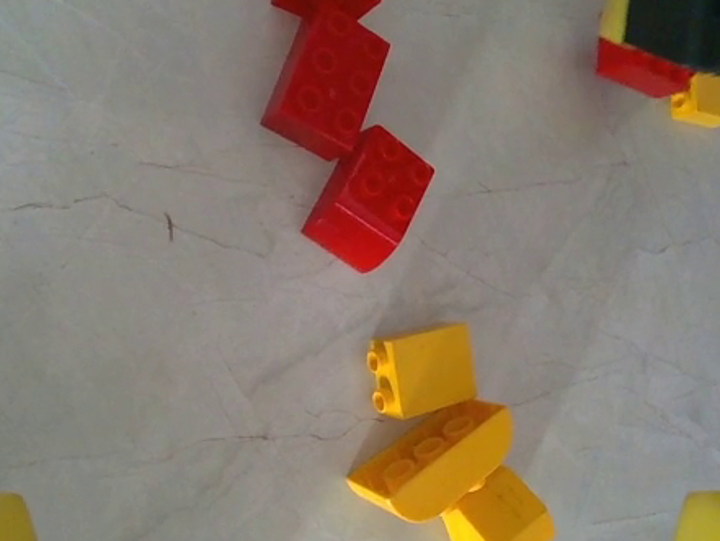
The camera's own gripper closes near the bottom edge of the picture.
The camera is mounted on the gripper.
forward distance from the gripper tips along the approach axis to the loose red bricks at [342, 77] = 177mm
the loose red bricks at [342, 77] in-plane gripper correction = 3mm to the left and 37mm up
